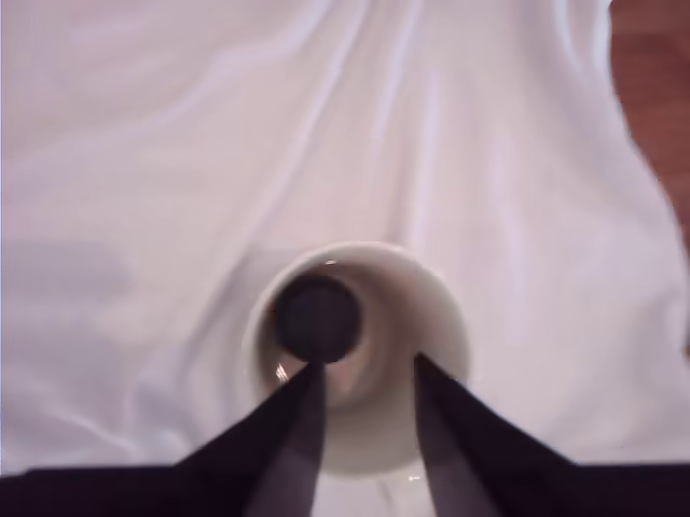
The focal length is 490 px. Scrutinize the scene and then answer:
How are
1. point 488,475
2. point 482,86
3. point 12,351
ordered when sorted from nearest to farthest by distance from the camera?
point 488,475 < point 12,351 < point 482,86

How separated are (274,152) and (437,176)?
0.094 meters

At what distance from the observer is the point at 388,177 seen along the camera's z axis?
0.272 m

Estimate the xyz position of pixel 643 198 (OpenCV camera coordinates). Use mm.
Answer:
(192, -38, 320)

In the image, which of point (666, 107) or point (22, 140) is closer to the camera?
point (22, 140)

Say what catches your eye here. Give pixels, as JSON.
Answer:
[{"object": "grey coffee capsule", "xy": [315, 317]}, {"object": "cup", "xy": [430, 312]}]

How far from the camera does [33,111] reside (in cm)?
23.4

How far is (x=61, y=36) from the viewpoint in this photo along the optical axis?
0.243 meters

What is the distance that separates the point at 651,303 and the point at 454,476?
0.915ft

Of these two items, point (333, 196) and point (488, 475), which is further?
point (333, 196)

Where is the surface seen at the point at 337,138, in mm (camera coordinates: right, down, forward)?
(-6, -65, 266)

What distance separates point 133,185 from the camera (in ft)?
0.782

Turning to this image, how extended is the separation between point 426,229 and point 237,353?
0.402ft

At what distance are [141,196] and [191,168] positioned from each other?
0.090 ft

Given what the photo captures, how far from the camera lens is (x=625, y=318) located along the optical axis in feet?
1.004

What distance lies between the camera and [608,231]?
1.017 ft

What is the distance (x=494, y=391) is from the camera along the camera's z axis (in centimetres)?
27.9

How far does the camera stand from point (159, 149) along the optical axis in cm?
24.3
